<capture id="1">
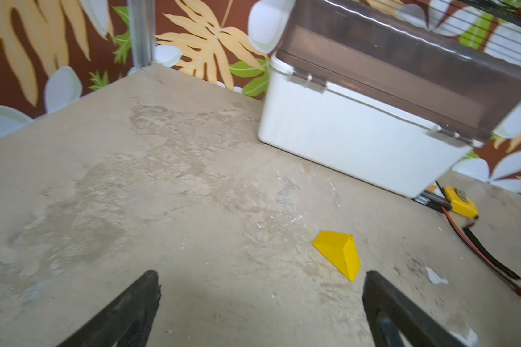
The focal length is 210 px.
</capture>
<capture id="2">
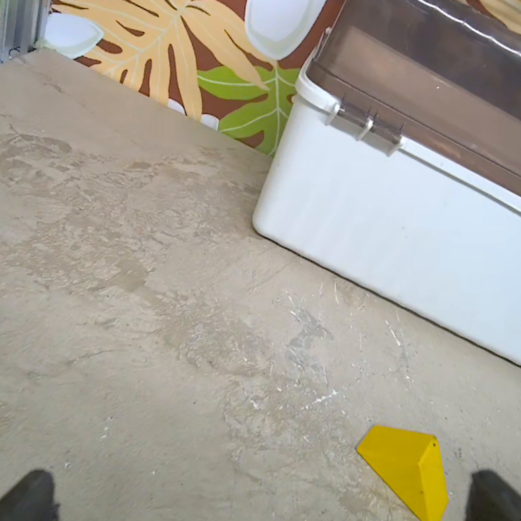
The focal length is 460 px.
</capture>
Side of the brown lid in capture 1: right.
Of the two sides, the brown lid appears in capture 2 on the right.
